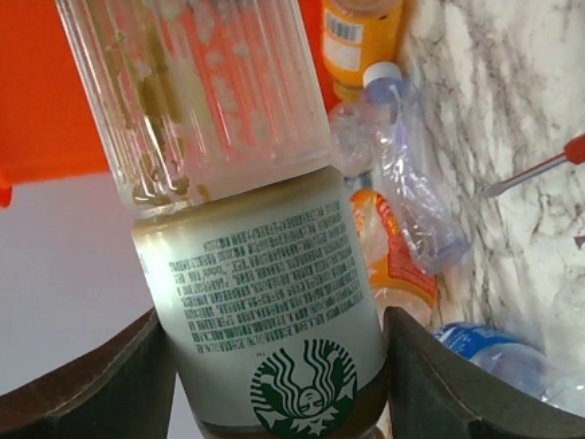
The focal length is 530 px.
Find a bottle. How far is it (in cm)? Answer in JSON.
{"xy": [181, 15], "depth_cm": 10.1}
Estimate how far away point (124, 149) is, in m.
0.11
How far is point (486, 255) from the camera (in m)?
0.37
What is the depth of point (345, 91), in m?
0.49
